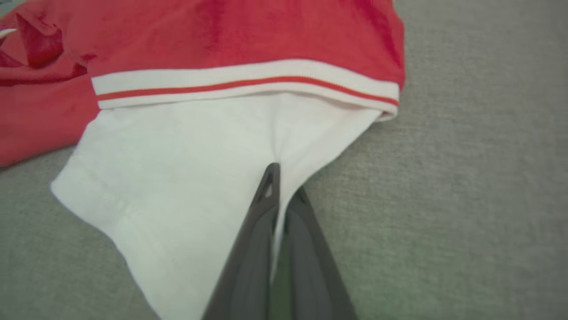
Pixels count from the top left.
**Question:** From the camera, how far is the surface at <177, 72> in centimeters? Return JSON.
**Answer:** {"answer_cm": 11.9}

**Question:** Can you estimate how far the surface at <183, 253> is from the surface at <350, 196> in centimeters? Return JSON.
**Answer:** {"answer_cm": 7.5}

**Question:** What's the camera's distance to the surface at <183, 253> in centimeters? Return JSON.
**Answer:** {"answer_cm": 9.1}

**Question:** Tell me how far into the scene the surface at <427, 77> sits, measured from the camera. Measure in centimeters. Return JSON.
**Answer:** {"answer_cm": 11.8}

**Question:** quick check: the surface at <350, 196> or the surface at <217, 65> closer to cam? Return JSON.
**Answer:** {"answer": "surface at <350, 196>"}

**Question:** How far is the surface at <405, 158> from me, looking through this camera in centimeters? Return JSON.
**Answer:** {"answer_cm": 9.9}

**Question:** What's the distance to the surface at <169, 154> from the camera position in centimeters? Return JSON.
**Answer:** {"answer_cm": 10.8}

